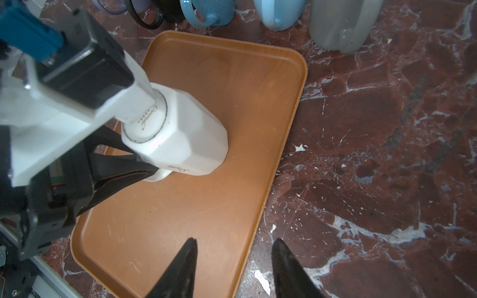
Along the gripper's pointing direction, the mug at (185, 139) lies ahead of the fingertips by 0.078 meters.
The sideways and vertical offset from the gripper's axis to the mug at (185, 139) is 0.040 meters left and 0.028 meters up.
